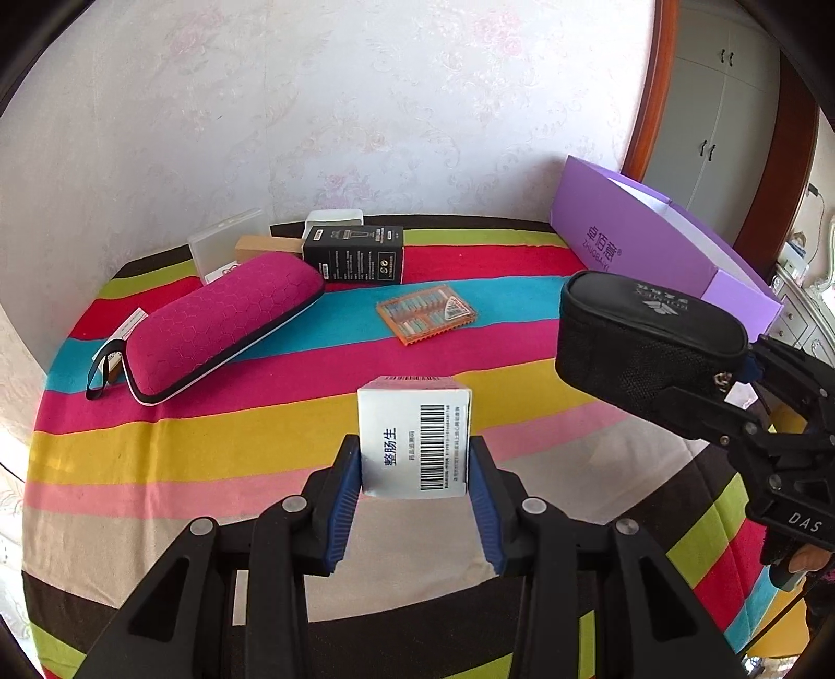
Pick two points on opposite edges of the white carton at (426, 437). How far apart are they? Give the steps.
Physical span ≈ 3.7 cm
Edge pixels: (360, 437), (468, 437)
Span in pixels = 468 - 360 = 108 px
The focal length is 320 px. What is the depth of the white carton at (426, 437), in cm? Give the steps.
Depth = focal length × physical span / span in pixels = 320 × 3.7 / 108 = 11.0 cm
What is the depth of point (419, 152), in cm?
33.8
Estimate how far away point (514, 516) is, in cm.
7.3
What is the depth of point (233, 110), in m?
0.234
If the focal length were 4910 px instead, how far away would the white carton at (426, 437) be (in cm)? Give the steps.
Depth = focal length × physical span / span in pixels = 4910 × 3.7 / 108 = 168.2 cm
